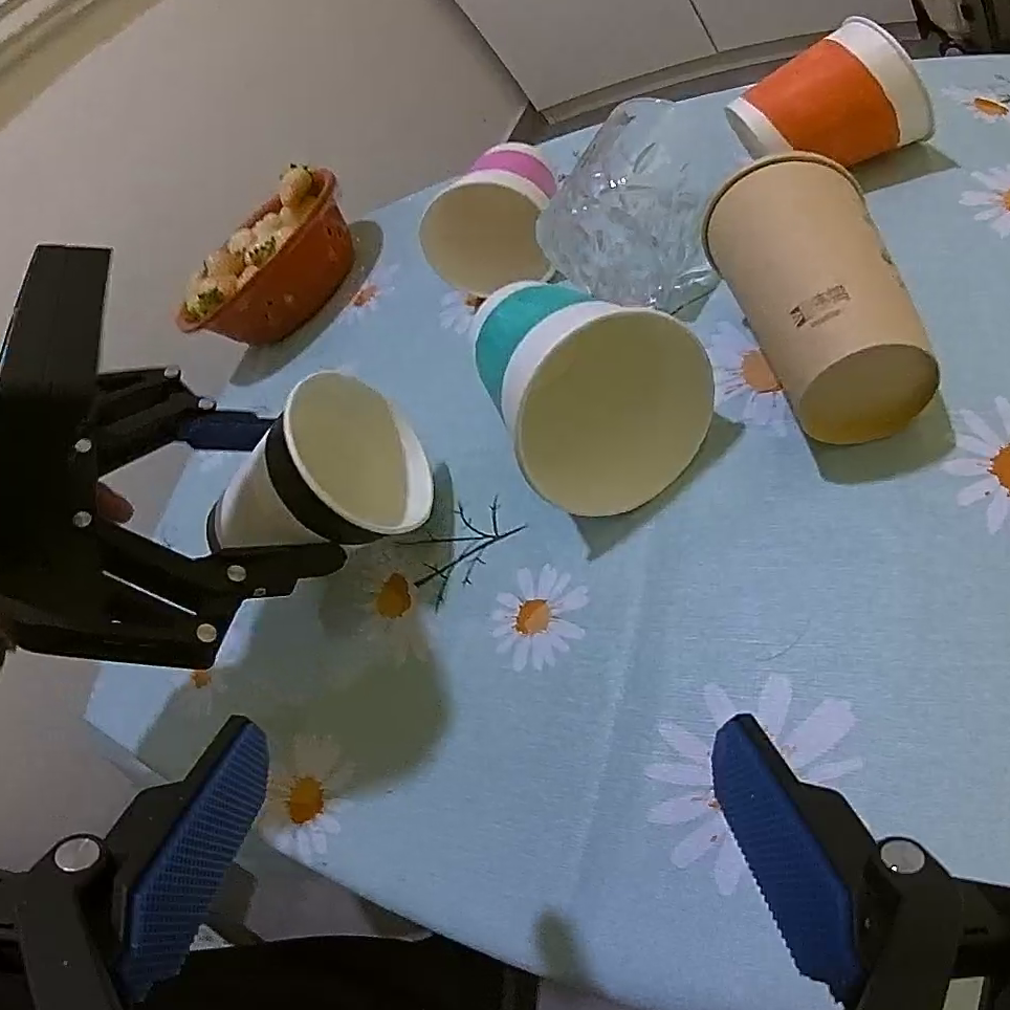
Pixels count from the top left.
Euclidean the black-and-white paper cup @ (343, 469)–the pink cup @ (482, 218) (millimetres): 163
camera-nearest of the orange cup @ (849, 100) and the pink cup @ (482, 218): orange cup
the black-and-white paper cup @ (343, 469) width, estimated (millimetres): 77
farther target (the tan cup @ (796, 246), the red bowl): red bowl
